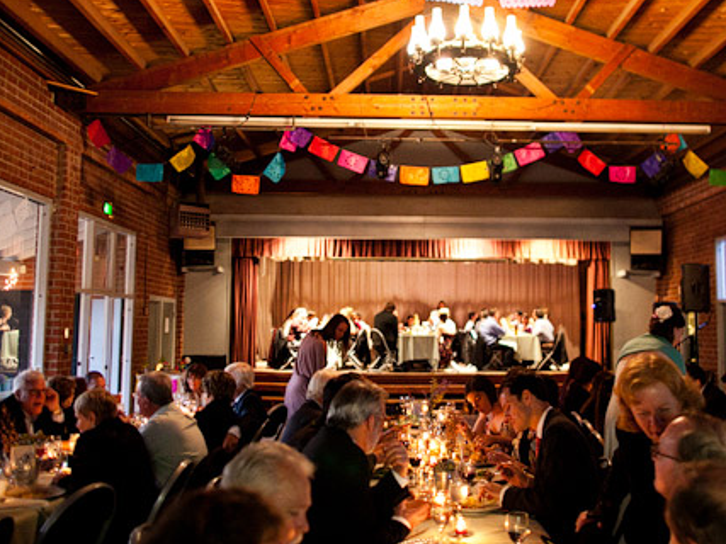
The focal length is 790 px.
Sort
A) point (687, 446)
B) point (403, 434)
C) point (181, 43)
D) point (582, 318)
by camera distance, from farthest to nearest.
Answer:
point (582, 318)
point (181, 43)
point (403, 434)
point (687, 446)

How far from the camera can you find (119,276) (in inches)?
413

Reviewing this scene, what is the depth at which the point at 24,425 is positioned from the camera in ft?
17.7

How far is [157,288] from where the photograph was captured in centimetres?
1186

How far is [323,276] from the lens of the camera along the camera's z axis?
1642 centimetres

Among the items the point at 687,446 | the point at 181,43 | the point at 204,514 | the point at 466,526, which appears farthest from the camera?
the point at 181,43

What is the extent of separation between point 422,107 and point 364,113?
583 millimetres

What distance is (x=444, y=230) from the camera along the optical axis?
12.9 metres

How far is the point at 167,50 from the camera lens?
26.8 feet

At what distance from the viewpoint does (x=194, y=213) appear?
12.4 meters

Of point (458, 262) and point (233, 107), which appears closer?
point (233, 107)

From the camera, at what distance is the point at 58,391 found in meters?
6.20

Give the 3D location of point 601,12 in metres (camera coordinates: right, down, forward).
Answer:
(2.29, -2.49, 7.45)

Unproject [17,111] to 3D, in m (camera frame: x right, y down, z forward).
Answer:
(-2.91, -1.36, 6.89)

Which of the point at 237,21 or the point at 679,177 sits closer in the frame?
the point at 237,21

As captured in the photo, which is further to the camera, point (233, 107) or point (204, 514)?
point (233, 107)

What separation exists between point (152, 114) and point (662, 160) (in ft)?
20.1

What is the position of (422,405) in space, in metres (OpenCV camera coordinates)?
(0.48, 1.07, 6.34)

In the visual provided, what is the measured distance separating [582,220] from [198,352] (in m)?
6.72

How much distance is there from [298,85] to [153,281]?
4.89 metres

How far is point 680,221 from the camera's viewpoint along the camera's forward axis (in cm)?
1203

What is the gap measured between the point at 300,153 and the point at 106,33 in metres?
6.08

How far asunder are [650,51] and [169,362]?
8264mm
